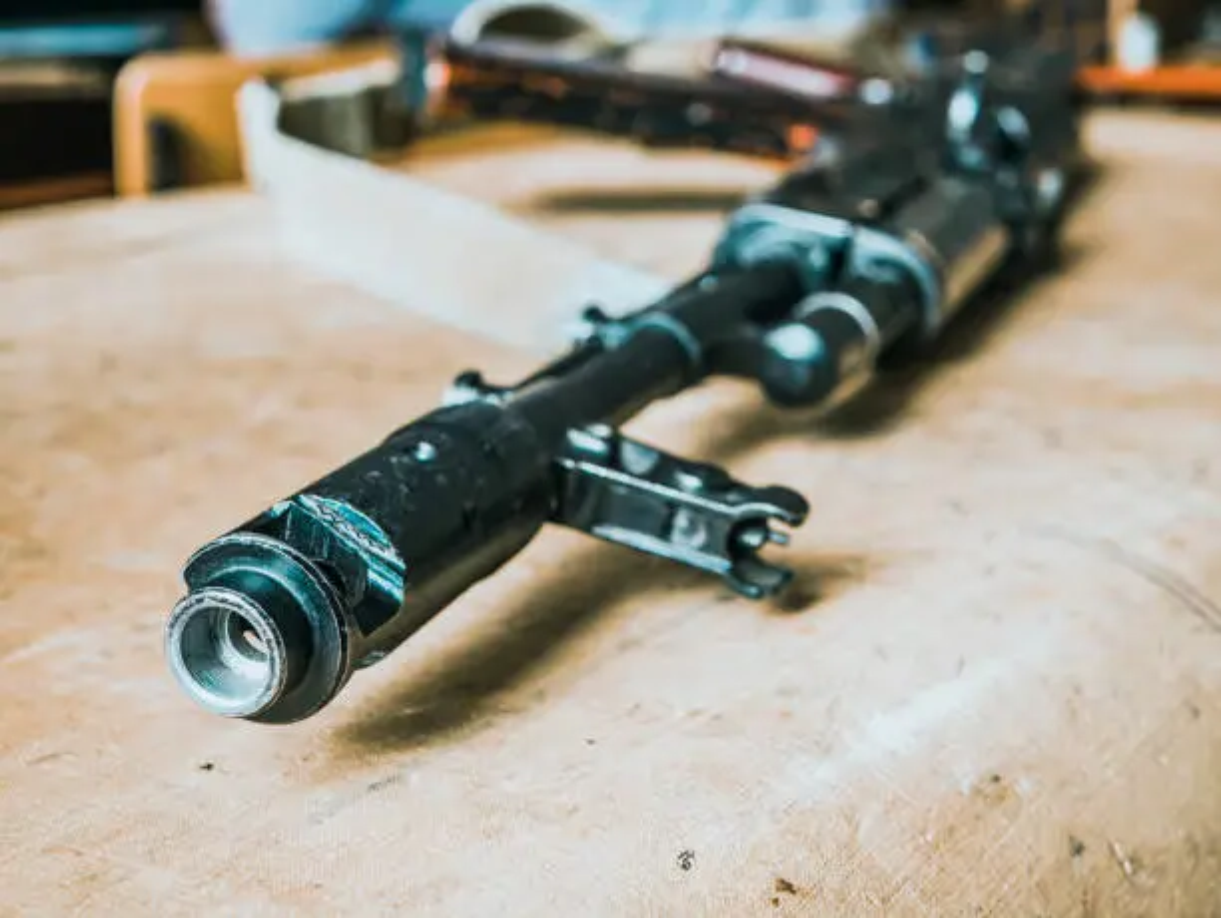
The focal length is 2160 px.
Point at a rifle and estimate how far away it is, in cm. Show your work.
Pixel: (557, 424)
Opposite edges: (182, 687), (1076, 120)
Apparent size = √((1076 − 182)² + (687 − 120)²) = 1059 px
Real size ≈ 28.0 cm
Distance from the camera = focal length × real size / apparent size = 2160 × 28.0 / 1059 = 57.1 cm
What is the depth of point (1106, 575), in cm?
59.4
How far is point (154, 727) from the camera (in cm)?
51.7
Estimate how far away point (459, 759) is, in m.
0.504
